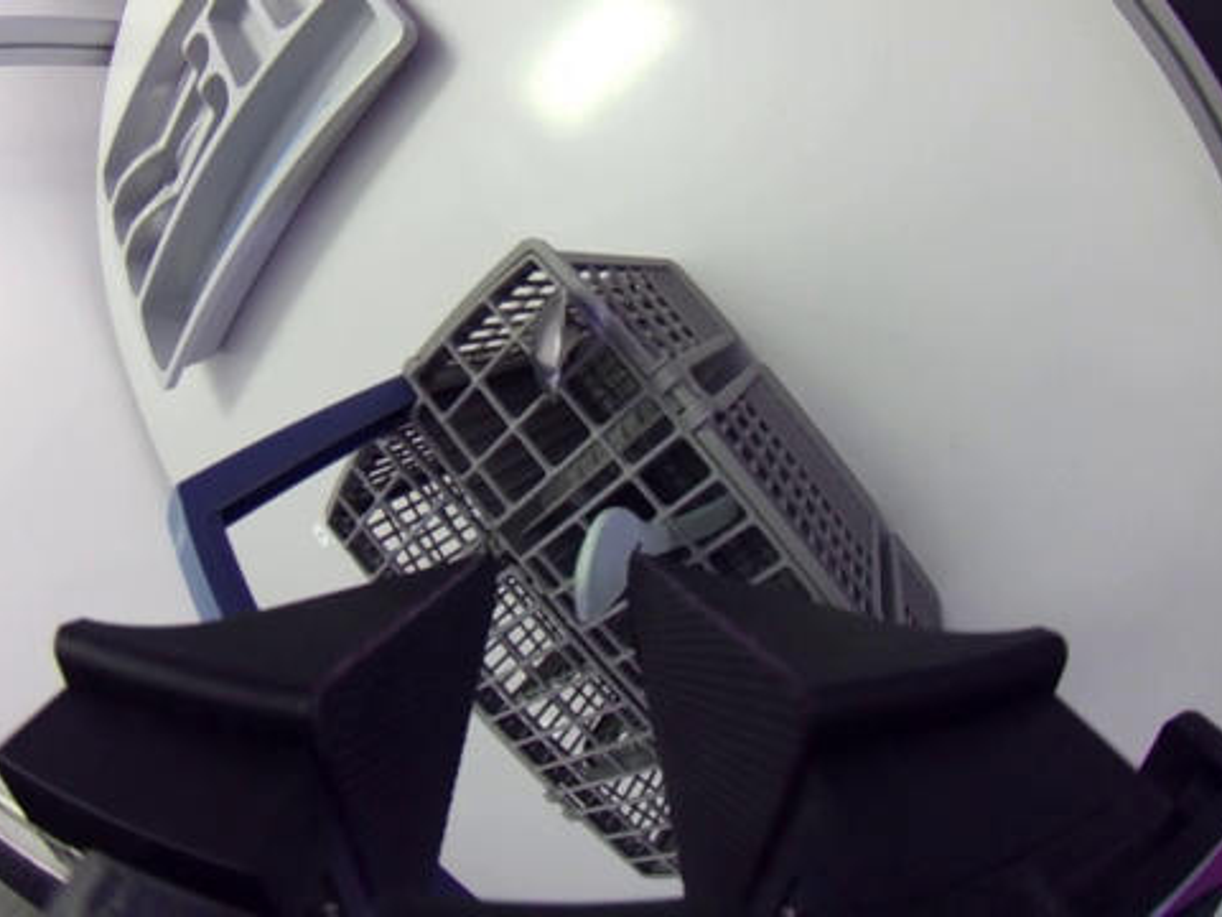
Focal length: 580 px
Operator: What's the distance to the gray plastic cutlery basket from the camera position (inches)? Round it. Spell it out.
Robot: six inches
